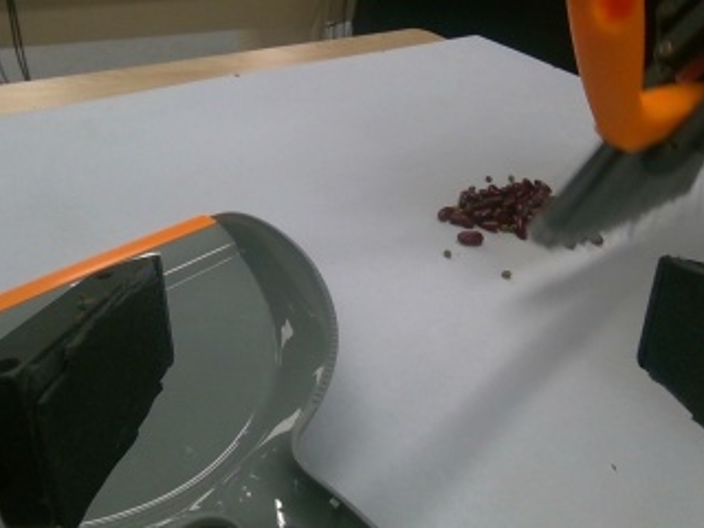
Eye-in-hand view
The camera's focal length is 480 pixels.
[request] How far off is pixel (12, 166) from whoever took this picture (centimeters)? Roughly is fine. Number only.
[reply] 29
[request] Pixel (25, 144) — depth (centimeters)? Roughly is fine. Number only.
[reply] 31
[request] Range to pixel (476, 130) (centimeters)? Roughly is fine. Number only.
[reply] 42
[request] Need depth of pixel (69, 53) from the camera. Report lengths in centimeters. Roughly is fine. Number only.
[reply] 132
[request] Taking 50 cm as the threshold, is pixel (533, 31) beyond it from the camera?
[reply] Yes.
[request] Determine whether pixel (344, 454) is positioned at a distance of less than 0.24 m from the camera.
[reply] Yes.
